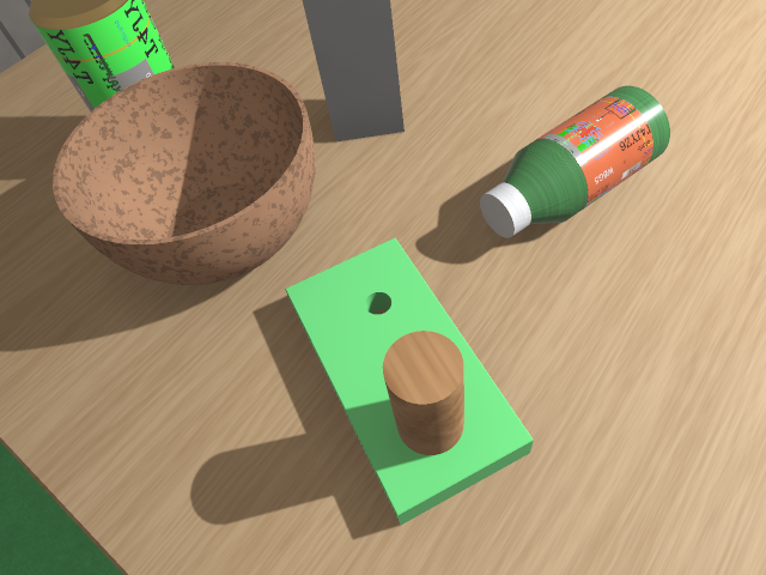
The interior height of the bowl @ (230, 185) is 75 mm.
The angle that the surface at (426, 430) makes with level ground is 90°.
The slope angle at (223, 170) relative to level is 45°.
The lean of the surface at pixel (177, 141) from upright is 26°.
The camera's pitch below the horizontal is 55°.
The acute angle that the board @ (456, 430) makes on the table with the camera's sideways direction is 64°.
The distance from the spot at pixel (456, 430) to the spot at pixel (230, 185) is 250 mm.
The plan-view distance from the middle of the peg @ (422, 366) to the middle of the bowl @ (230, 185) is 200 mm.
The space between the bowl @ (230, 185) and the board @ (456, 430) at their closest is 21 mm.
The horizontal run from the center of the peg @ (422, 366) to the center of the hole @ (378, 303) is 76 mm.
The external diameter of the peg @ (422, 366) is 33 mm.
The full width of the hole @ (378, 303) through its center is 15 mm.
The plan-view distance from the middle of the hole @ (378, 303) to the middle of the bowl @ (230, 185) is 133 mm.
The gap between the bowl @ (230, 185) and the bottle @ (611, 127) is 100 mm.
